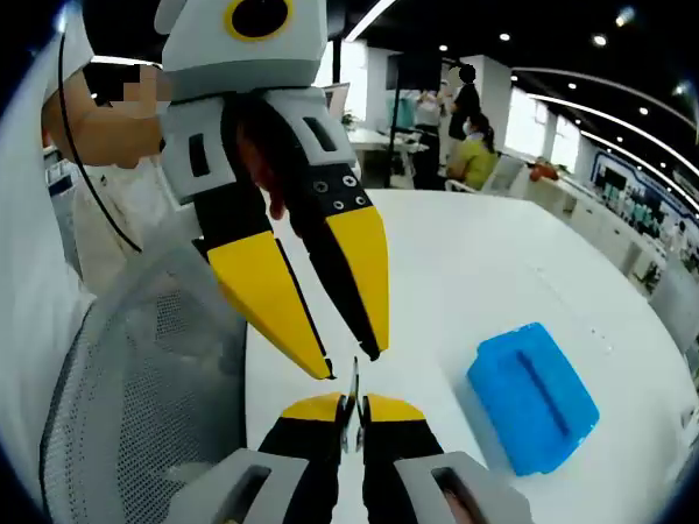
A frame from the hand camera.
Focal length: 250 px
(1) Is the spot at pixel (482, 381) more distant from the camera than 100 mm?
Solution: yes
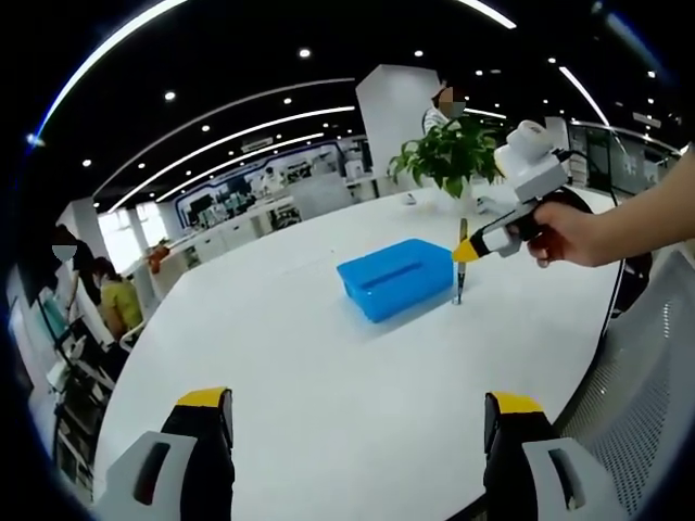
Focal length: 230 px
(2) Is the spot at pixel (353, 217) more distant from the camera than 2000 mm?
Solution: no
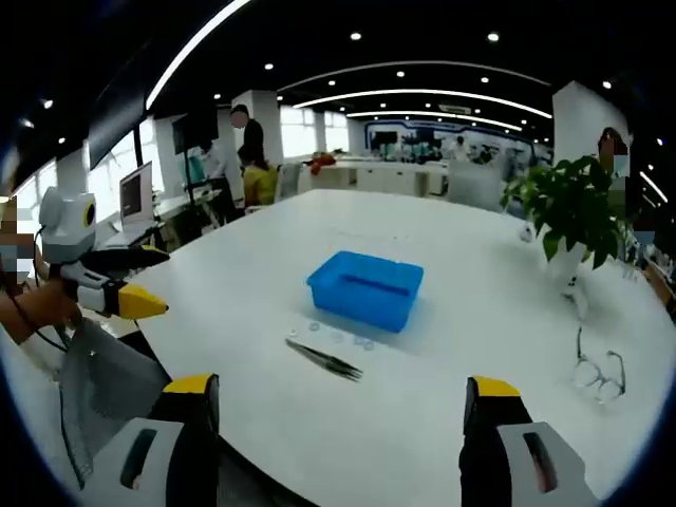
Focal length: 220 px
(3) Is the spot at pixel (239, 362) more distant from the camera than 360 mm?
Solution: no
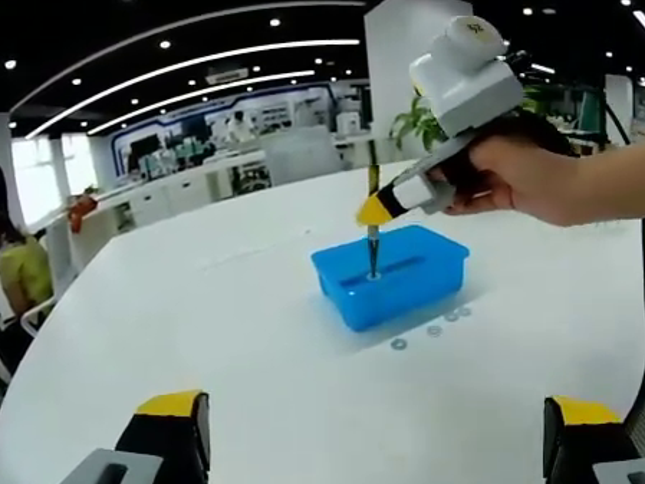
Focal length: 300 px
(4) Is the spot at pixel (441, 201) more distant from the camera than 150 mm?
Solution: yes
